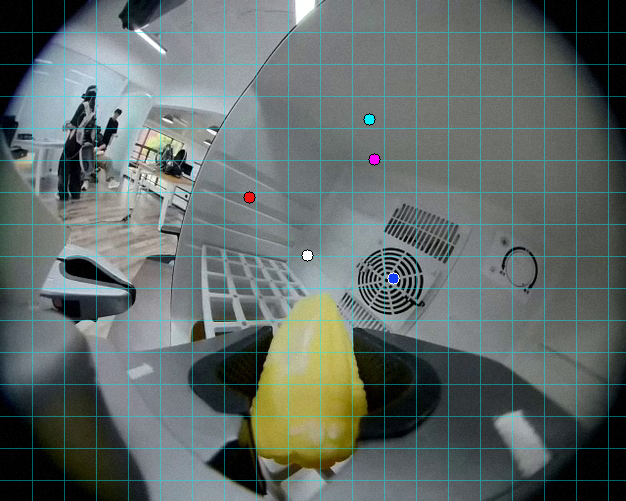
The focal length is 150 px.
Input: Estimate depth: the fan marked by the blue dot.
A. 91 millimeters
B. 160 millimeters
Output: B
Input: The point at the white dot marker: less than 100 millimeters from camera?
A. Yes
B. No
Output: B
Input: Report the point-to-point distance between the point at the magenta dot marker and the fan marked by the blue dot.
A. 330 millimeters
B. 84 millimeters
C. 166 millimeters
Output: C
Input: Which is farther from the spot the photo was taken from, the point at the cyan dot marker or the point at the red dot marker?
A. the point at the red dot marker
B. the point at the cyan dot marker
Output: A
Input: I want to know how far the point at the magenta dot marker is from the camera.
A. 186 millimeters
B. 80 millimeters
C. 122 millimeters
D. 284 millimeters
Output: A
